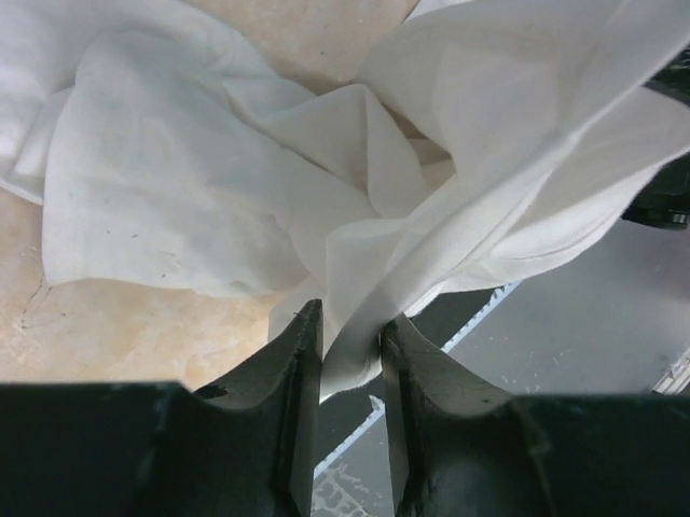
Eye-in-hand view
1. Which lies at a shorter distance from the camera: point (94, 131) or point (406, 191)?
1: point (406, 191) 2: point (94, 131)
2
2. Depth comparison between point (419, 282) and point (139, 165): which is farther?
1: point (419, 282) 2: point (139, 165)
2
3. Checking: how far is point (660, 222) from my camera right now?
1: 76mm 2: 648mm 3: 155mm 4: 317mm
4
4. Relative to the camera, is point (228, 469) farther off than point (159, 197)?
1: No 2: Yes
1
